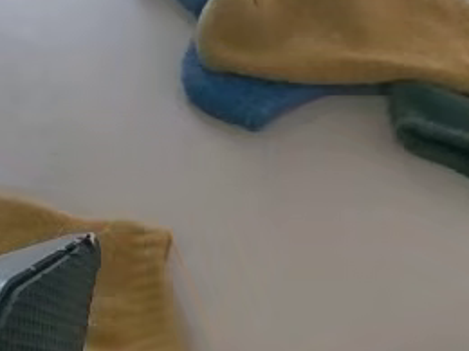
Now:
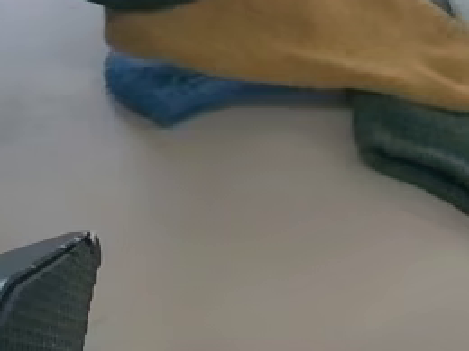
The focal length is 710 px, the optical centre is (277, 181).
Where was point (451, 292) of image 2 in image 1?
out of view
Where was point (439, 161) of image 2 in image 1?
[463, 147]
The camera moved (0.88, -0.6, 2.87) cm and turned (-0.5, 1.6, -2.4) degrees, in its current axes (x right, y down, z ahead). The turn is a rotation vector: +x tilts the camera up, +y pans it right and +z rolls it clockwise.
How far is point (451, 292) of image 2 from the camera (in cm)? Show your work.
Same point in image 1: out of view, so can't triangulate
Depth ≈ 24.1 cm
